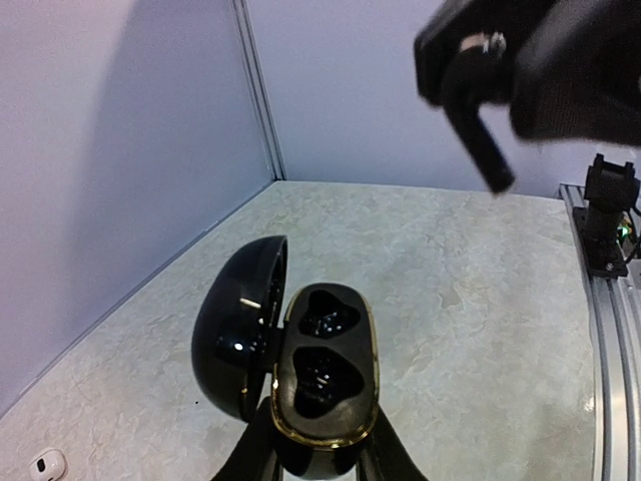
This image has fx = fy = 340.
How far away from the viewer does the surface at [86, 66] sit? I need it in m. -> 0.450 meters
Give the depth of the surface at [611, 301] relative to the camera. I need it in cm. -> 33.3 centimeters
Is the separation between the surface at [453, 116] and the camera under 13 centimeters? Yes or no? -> yes
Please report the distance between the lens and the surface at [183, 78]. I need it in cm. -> 64.4 centimeters
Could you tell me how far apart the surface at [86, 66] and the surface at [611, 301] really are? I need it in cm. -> 88.9 centimeters
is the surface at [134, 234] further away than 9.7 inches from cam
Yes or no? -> yes
